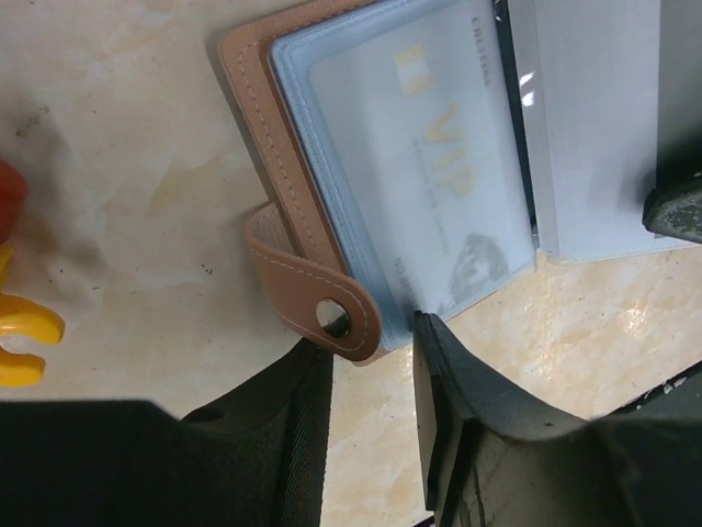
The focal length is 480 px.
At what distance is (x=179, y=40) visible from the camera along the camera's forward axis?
0.109m

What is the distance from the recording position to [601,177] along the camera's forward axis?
0.138 meters

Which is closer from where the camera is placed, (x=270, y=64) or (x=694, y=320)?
(x=270, y=64)

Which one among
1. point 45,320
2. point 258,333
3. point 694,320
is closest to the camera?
point 45,320

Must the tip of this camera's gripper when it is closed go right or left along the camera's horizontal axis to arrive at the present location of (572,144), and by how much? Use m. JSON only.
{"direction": "right", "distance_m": 0.055}

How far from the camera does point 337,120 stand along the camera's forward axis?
0.381 feet

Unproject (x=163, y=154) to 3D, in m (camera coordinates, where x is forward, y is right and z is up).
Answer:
(0.117, -0.045, 0.026)

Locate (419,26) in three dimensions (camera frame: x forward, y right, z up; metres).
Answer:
(0.116, 0.017, 0.058)

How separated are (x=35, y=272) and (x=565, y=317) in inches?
7.33

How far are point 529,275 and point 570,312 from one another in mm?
35

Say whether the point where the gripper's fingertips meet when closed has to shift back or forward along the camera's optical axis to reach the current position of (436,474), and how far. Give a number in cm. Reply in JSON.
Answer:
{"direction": "back", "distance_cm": 5.1}

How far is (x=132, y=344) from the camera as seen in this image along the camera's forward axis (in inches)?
5.23

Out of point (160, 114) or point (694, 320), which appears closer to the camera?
point (160, 114)

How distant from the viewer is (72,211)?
115 mm

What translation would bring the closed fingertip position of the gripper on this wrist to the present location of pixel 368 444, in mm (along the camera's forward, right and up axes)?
(34, -2, -50)

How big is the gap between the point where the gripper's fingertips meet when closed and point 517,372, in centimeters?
8.5

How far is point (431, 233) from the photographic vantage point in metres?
0.139

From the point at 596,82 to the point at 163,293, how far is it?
130mm

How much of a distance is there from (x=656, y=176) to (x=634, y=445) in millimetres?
132

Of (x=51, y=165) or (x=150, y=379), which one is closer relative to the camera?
(x=51, y=165)

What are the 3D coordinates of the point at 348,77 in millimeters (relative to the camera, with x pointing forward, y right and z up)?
(113, 0, 44)

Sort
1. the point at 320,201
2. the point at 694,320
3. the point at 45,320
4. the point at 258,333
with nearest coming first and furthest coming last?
the point at 45,320 < the point at 320,201 < the point at 258,333 < the point at 694,320

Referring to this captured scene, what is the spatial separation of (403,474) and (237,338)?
102 millimetres

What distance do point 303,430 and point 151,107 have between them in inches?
3.18

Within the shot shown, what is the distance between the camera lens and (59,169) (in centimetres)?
11.1

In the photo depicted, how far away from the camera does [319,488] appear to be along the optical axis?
11.0cm

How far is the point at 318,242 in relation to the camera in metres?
0.129
